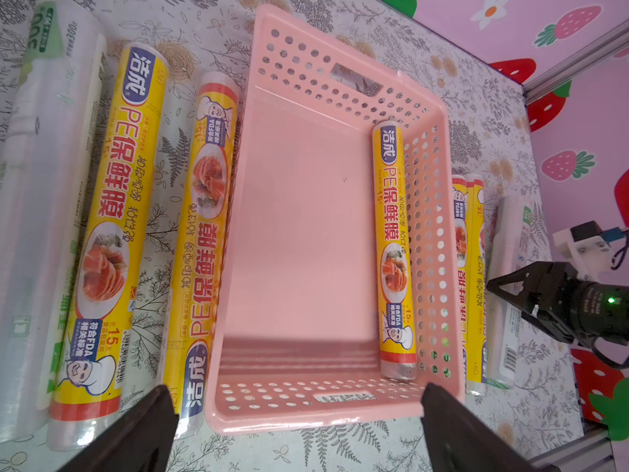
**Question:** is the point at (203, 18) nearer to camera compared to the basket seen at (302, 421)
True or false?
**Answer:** False.

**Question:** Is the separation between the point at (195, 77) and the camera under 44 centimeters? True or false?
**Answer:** True.

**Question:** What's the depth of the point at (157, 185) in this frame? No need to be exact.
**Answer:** 25 centimeters.

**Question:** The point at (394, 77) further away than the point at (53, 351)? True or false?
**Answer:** True.

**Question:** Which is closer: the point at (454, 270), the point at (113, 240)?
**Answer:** The point at (113, 240).

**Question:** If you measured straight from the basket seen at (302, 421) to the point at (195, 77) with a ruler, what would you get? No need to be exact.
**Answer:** 33 centimeters.

